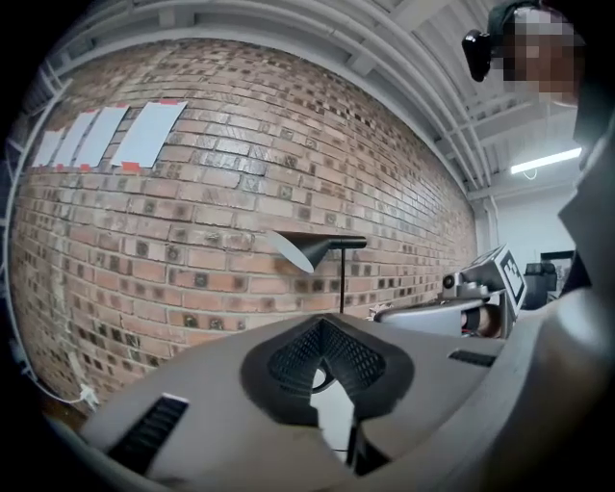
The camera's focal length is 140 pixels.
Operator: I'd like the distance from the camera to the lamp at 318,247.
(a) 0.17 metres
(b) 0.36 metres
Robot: (b)
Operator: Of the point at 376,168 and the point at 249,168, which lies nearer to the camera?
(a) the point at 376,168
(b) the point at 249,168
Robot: (b)
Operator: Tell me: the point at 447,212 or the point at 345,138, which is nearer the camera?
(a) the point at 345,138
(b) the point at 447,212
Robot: (a)
